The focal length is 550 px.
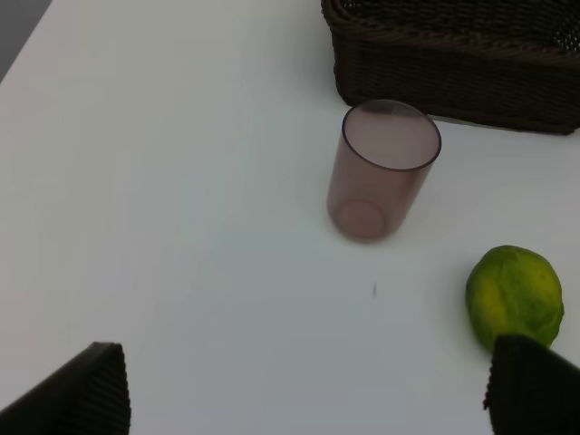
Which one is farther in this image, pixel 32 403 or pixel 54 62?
pixel 54 62

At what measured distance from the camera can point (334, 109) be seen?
1.715 feet

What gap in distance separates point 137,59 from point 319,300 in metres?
0.30

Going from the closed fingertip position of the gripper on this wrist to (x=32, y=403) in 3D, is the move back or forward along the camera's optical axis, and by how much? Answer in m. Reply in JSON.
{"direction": "back", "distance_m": 0.033}

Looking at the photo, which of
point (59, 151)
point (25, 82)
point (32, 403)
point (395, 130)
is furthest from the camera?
point (25, 82)

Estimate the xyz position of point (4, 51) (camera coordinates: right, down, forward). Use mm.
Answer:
(-322, -189, 614)

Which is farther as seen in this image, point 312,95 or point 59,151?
point 312,95

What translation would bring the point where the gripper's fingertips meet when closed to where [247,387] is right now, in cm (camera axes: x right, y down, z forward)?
(-3.4, 7.7, 23.4)

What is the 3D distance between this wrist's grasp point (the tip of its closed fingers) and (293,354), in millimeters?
258

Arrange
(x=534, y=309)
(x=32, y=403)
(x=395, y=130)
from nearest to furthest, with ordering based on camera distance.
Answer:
(x=32, y=403) → (x=534, y=309) → (x=395, y=130)

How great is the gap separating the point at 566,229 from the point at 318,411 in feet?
0.88

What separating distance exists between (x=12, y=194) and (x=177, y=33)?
9.33 inches

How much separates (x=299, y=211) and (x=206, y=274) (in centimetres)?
9.4

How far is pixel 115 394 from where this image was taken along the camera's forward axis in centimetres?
11.3

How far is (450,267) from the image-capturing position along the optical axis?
43.0cm

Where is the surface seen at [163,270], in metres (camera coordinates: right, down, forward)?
(-0.096, 0.036, 0.403)

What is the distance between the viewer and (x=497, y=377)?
0.12m

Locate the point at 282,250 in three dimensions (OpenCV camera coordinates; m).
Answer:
(-0.010, 0.022, 0.424)

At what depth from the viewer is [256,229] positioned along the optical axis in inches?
17.04

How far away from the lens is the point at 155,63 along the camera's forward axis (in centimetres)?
53.2

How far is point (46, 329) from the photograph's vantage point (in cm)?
36.7

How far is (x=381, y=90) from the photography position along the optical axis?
0.50 metres

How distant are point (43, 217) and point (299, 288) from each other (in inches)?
7.87

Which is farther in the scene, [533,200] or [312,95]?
[312,95]

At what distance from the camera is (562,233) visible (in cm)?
46.3

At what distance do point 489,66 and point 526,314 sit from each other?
0.712ft

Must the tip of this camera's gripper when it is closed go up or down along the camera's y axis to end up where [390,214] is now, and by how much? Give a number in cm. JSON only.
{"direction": "up", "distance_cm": 3.5}
